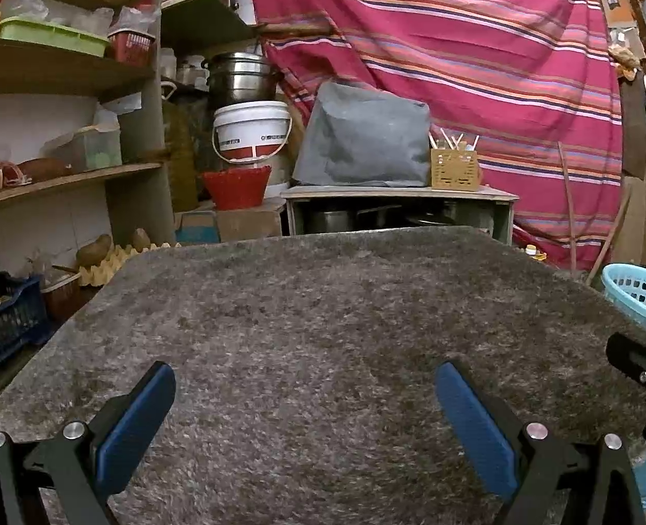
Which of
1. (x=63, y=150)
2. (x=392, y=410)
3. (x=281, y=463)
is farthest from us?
(x=63, y=150)

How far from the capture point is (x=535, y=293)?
0.348 metres

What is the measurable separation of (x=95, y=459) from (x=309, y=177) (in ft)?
3.889

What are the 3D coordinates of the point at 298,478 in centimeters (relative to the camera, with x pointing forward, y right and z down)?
(15.2, -1.2, 12.3)

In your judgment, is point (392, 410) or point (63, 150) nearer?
point (392, 410)

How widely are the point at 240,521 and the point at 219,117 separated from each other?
1238 mm

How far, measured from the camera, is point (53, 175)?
484 mm

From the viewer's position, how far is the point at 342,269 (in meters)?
0.474

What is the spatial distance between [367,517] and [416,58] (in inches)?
57.09

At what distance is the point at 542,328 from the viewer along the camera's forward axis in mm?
271

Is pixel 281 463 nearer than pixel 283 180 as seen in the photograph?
Yes

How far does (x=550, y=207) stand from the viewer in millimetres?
1254

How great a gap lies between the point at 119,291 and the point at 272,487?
1.326 feet

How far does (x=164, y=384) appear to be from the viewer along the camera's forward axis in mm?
95

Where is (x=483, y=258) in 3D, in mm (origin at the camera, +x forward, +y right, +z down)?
(478, 264, -9)

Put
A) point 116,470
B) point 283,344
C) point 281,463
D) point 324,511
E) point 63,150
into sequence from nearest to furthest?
point 116,470 < point 324,511 < point 281,463 < point 283,344 < point 63,150

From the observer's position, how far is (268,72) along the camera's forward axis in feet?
3.564

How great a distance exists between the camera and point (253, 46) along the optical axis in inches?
47.41

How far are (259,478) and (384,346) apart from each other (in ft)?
0.534

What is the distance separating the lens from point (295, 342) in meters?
0.295

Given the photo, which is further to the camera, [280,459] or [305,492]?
[280,459]

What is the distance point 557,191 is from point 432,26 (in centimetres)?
95.6

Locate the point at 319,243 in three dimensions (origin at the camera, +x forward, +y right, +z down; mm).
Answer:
(578, -5, -34)
